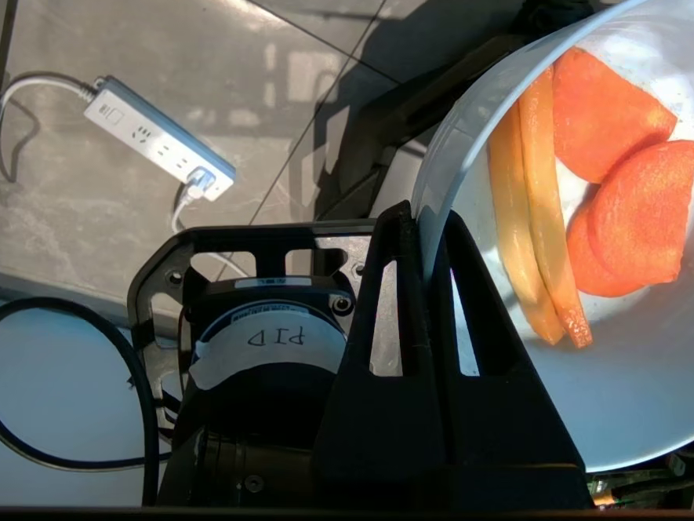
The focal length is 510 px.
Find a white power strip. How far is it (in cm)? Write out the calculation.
Pixel: (132, 119)
Edge pixels: (147, 157), (172, 121)
Size in the image = √((172 − 147)² + (157 − 121)²) = 44 px
True size ≈ 6.2 cm
Depth = focal length × true size ÷ size in the image = 510 × 6.2 ÷ 44 = 71.9 cm
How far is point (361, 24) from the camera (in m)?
0.662
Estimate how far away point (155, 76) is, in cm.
67.5
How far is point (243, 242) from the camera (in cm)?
27.9
